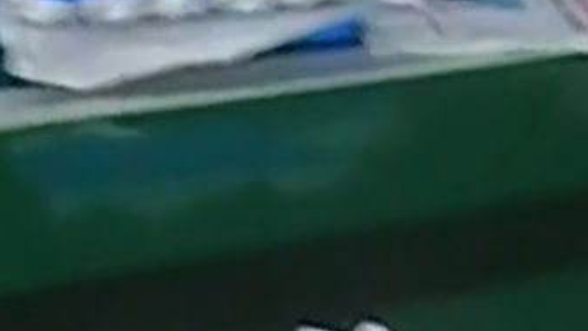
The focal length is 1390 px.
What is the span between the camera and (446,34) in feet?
3.22

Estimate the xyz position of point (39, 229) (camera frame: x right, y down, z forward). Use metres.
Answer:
(-0.173, 0.044, 0.976)

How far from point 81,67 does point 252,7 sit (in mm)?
132

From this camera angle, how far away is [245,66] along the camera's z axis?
36.45 inches

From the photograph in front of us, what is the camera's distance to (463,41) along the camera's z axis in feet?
3.23

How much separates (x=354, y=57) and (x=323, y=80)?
0.090 feet

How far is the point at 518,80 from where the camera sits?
0.95m

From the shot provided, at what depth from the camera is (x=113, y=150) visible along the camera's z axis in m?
0.95

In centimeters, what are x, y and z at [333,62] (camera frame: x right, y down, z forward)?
(2.7, -7.1, 95.8)

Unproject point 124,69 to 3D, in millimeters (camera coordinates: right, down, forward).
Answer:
(-104, -60, 872)

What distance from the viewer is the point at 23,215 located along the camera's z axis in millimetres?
970

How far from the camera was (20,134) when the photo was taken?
0.94 metres

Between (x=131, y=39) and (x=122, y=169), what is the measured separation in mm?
107

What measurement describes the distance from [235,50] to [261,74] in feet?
0.11

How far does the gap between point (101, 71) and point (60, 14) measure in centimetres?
5.1

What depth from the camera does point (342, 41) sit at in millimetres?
954

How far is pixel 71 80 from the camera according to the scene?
86.3 centimetres

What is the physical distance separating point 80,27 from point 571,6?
15.22 inches
